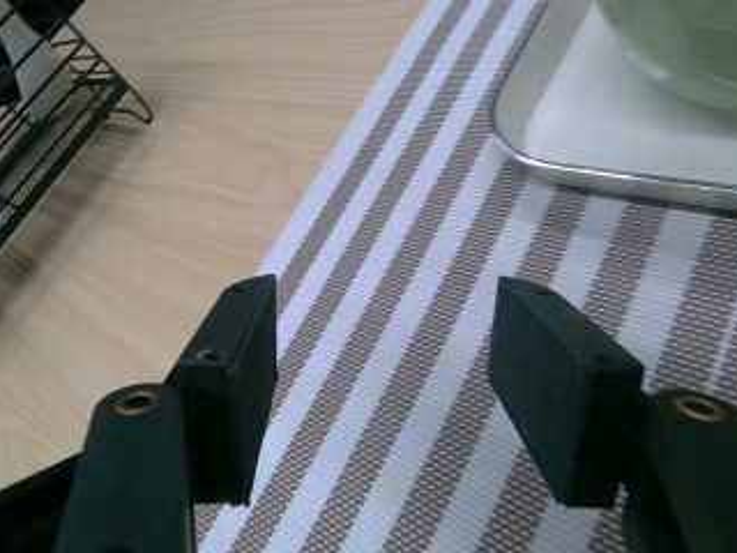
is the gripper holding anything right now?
no, the gripper is open and there's nothing between its fingers.
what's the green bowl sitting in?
the green bowl is sitting in the metal tray.
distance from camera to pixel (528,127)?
It's roughly 19.1 centimeters from the lens.
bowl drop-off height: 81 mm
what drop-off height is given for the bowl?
the drop-off height for the bowl is 81 mm.
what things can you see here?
a green bowl, a metal tray, a striped placemat, a black wire rack and a wooden table
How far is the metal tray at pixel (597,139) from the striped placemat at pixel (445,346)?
Approximately 8.9 centimeters.
